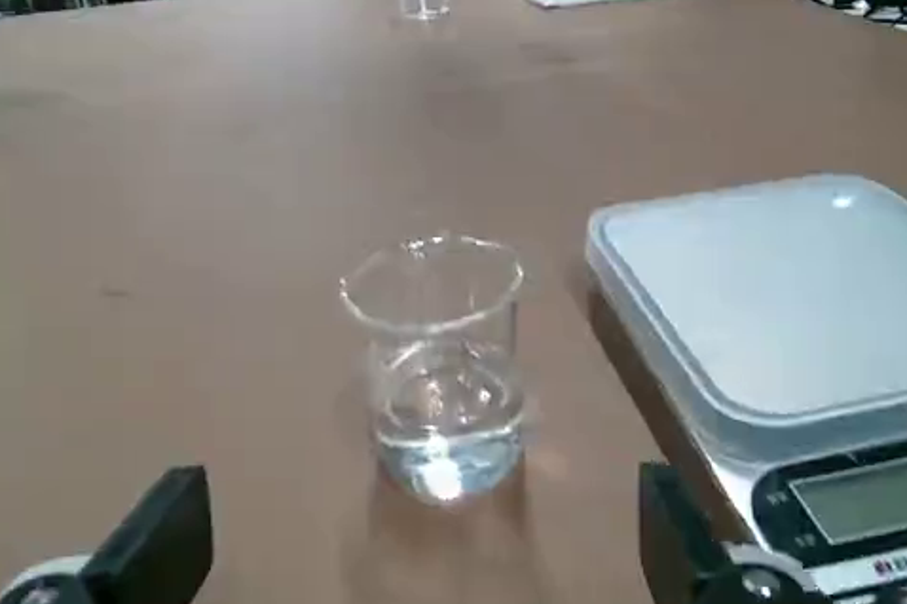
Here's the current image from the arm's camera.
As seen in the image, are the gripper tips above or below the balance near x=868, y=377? Below.
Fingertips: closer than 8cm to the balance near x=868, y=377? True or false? False.
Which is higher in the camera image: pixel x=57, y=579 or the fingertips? The fingertips.
